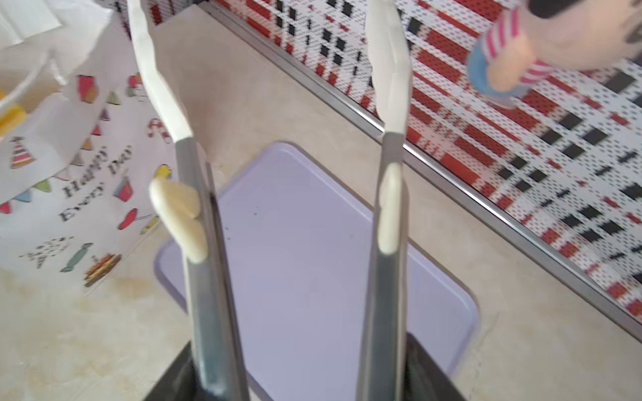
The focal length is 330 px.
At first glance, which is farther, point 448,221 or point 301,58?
point 301,58

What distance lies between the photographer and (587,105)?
403mm

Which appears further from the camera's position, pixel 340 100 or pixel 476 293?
pixel 340 100

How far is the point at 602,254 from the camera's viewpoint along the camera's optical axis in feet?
1.767

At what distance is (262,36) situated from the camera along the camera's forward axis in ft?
2.201

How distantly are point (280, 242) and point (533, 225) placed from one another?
0.413 meters

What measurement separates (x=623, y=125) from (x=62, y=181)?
0.578 metres

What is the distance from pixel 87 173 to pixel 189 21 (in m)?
0.476

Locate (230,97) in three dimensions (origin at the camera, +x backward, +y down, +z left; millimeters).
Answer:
(-575, -173, 163)

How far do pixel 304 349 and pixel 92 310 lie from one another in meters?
0.271

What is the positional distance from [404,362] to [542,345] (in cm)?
50.6

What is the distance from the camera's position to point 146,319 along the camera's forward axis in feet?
1.372

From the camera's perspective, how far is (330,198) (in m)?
0.521

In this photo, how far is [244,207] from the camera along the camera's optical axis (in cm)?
49.3

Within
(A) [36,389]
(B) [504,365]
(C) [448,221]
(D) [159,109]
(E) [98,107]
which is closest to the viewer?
(D) [159,109]

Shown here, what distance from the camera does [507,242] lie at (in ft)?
1.774

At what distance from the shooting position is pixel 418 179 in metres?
0.562

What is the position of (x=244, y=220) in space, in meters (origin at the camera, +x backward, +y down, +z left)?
(-0.485, 0.026, 0.113)

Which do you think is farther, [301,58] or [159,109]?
[301,58]

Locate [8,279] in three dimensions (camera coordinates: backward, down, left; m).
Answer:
(-0.410, 0.095, 0.405)

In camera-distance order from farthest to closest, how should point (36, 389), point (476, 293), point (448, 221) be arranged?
point (448, 221) → point (476, 293) → point (36, 389)

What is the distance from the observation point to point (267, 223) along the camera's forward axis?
1.602ft

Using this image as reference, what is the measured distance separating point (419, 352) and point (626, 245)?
1.882 feet
